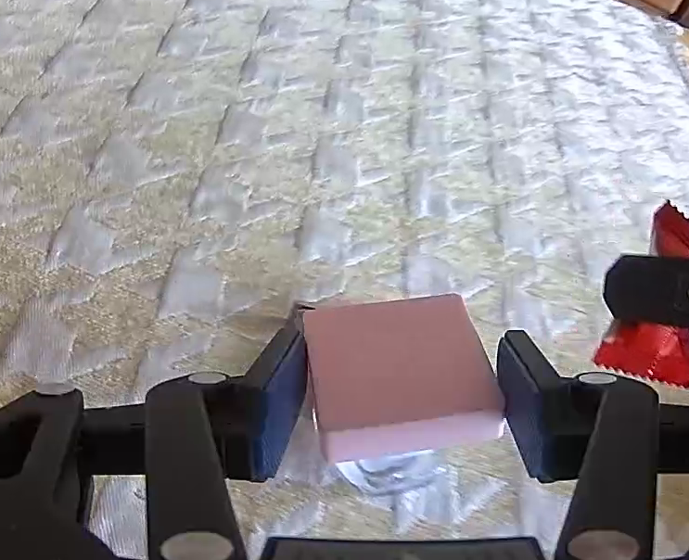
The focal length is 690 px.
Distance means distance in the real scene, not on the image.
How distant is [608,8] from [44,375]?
51.5cm

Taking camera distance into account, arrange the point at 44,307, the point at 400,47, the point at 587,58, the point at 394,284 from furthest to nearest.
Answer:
the point at 587,58
the point at 400,47
the point at 394,284
the point at 44,307

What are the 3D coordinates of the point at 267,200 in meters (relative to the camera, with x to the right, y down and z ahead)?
(-0.031, -0.031, 0.276)

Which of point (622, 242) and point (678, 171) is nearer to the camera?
point (622, 242)

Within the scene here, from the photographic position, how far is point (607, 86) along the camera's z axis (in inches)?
16.81

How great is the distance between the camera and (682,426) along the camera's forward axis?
9.0cm

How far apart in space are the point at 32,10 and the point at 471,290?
0.820ft

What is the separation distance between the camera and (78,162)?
258mm

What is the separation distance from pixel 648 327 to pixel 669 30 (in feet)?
1.547

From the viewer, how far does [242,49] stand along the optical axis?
0.334m

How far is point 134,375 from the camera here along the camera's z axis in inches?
8.39

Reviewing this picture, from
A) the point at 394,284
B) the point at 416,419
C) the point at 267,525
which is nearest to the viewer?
the point at 416,419

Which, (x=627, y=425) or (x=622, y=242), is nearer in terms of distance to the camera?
(x=627, y=425)

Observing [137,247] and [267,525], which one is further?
[137,247]

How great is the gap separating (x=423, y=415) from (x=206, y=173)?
6.76 inches

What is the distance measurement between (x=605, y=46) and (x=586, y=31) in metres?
0.020

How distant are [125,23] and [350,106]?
0.399 feet

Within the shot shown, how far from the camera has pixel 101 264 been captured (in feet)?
0.767

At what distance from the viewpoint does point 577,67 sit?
429 mm

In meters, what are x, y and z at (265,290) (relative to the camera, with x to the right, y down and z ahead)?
(-0.028, 0.004, 0.249)

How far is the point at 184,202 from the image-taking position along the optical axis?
0.262m

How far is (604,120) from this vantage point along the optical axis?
15.64 inches

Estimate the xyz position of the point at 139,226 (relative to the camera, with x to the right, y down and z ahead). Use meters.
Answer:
(-0.076, -0.018, 0.249)
